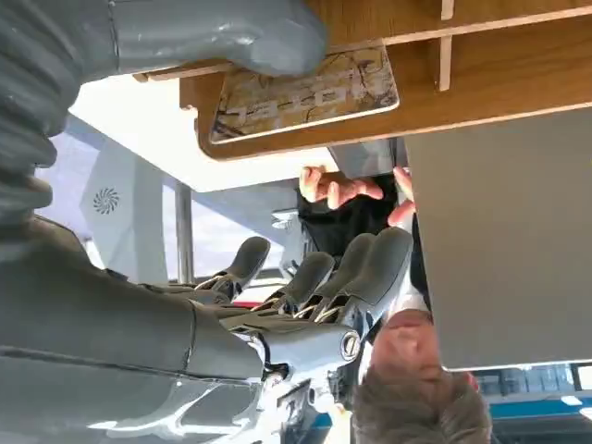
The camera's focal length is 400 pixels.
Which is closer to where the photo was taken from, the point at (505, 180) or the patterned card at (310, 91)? patterned card at (310, 91)
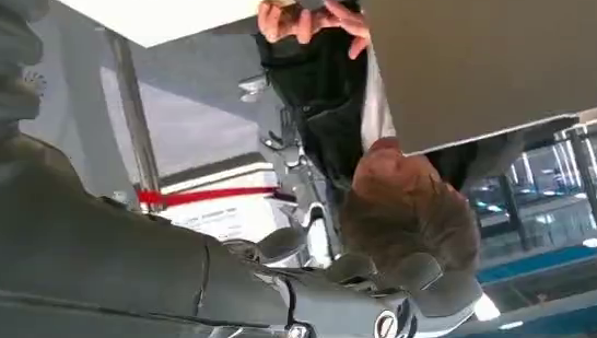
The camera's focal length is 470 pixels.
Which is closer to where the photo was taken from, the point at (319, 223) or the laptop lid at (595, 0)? laptop lid at (595, 0)
